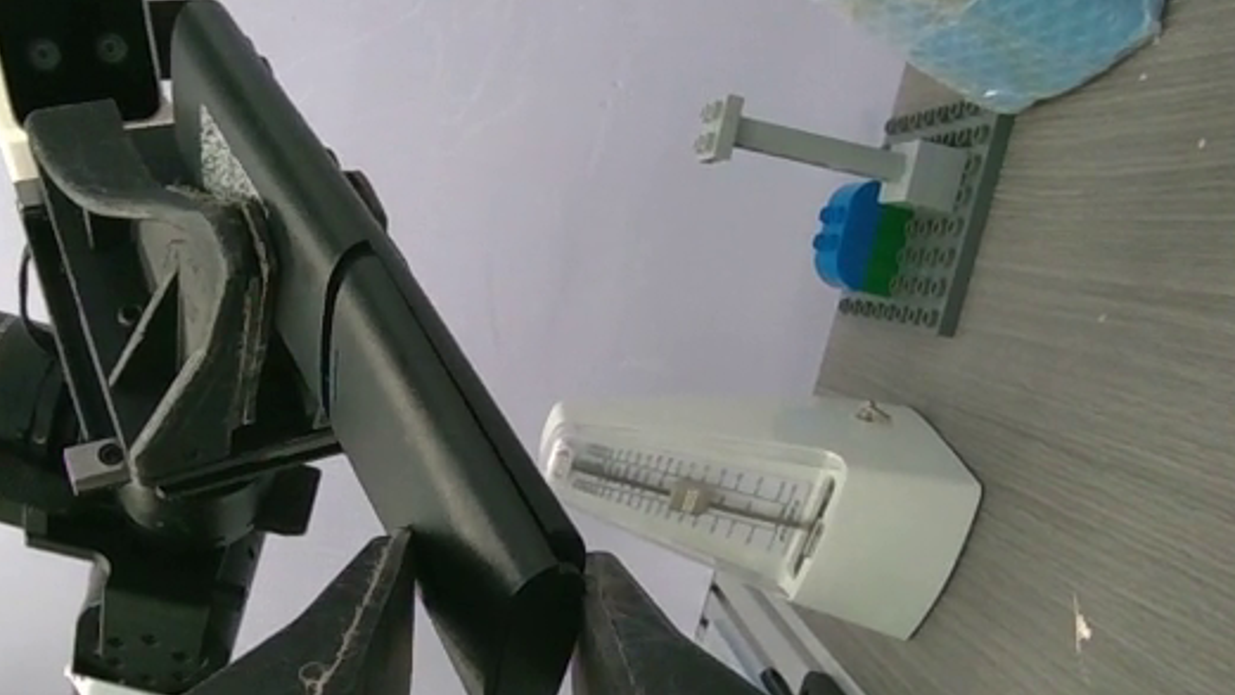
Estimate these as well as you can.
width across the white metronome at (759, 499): 97 mm.
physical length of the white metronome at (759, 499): 185 mm.
